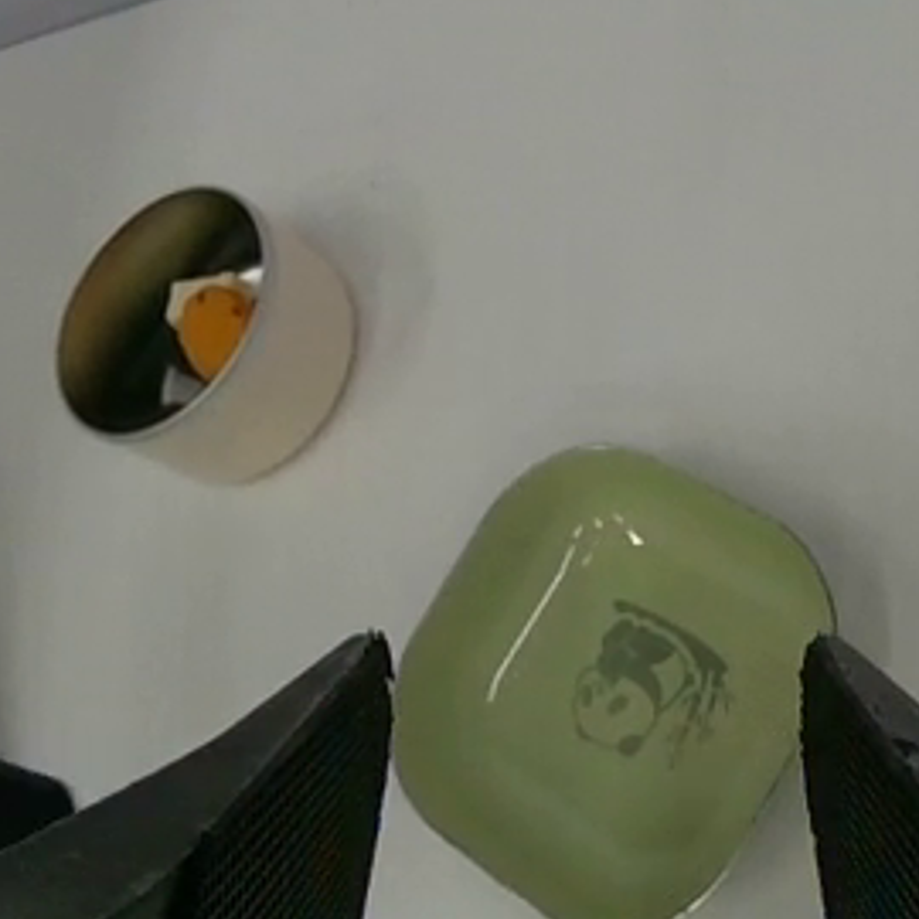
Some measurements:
Question: Width across the green dish at column 553, row 821, please.
Answer: 5.3 inches

Question: Compare the depth of the green dish at column 553, row 821 and the lunch box at column 267, row 382. Which is farther?
Answer: the lunch box

Question: Estimate the real-world distance between the lunch box at column 267, row 382 and the green dish at column 553, row 821.
Answer: 8.2 inches

